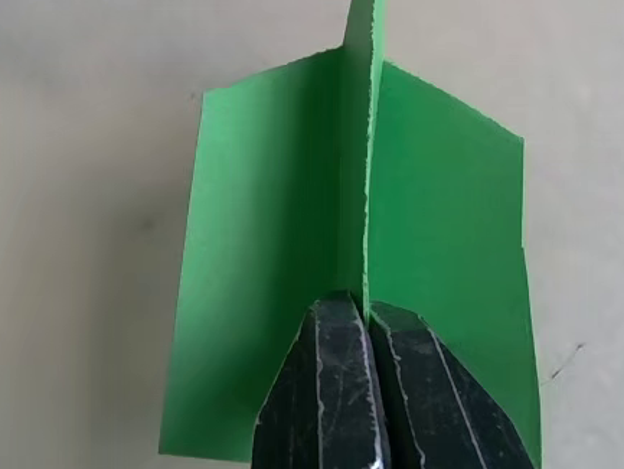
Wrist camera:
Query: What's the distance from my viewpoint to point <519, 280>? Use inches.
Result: 5.2
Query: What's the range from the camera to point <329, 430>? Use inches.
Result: 2.4
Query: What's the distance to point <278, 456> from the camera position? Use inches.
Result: 2.4
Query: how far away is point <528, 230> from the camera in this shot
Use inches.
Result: 6.0
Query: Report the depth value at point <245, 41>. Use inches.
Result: 8.0
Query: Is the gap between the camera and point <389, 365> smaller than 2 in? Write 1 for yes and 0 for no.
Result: 0
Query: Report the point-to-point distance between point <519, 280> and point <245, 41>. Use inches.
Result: 5.1
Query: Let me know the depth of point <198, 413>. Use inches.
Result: 4.5
